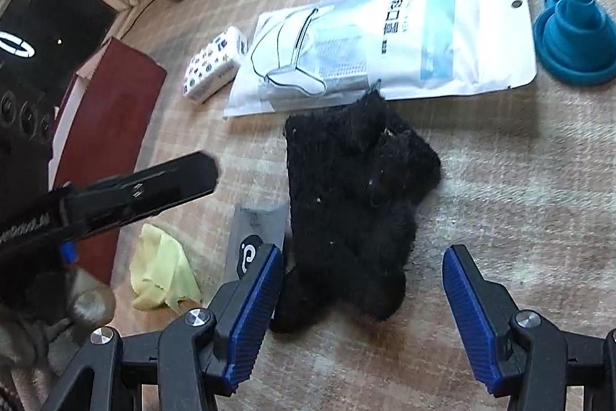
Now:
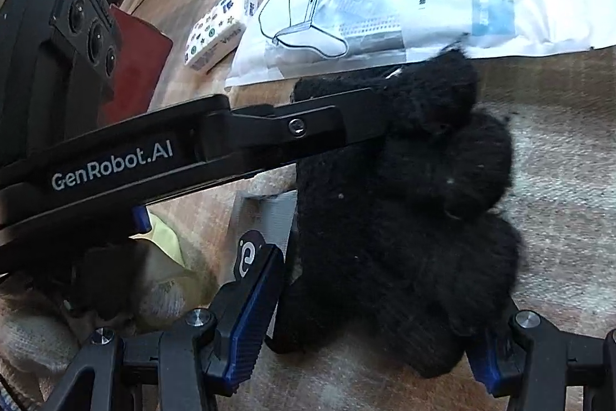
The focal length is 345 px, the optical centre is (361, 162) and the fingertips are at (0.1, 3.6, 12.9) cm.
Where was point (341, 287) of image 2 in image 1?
[328, 273]
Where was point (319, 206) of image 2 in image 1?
[306, 209]
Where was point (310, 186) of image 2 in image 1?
[299, 194]
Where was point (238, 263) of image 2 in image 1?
[241, 262]
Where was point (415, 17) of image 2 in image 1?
[378, 64]
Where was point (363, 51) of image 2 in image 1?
[338, 90]
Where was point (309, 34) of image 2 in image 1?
[294, 75]
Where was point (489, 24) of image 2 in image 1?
[434, 70]
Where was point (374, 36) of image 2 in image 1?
[346, 79]
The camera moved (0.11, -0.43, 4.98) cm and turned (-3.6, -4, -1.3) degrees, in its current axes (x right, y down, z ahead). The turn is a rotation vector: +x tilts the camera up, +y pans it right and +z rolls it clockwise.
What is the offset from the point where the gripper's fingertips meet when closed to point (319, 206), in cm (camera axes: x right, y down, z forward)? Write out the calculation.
Same point in image 1: (306, 209)
Lens distortion: small
With the camera's turn undone = (306, 209) rotated by (3.6, 4, 1.3) degrees = (330, 186)
Disparity in y = 186 − 206 = -20 px
Pixels from centre = 186 − 162 = 24 px
Depth = (focal length × move down − pixels from centre × move ahead) / disparity = (345 × (-0.43) − 24 × 4.98) / (-20) = (-148.35 − 119.52) / (-20) = -267.87 / (-20) = 13.4 cm
Right of the camera = (x − centre x) × depth / focal length = (319 − 361) × 13.4 / 345 = -1.6 cm
Down from the camera = (y − centre y) × depth / focal length = (206 − 162) × 13.4 / 345 = 1.7 cm
Offset = (right, down, depth) − fingertips = (-1.6, 1.7, 13.4) − (0.1, 3.6, 12.9) = (-1.7, -1.9, 0.5) cm
Between the fingers? maybe
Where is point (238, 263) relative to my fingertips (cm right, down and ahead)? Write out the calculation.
Same point in image 1: (241, 262)
Lens distortion: large, but it has little effect on this depth
With the camera's turn undone = (241, 262) rotated by (3.6, 4, 1.3) degrees = (267, 235)
Disparity in x = 267 − 238 = 29 px
Pixels from centre = 267 − 361 = -94 px
Depth = (focal length × move right − pixels from centre × move ahead) / disparity = (345 × 0.11 − (-94) × 4.98) / 29 = (37.95 − (-468.12)) / 29 = 506.07 / 29 = 17.5 cm
Right of the camera ≈ -6.7 cm
Down from the camera ≈ 5.5 cm
Offset = (right, down, depth) − fingertips = (-6.7, 5.5, 17.5) − (0.1, 3.6, 12.9) = (-6.8, 1.9, 4.6) cm
Between the fingers? no
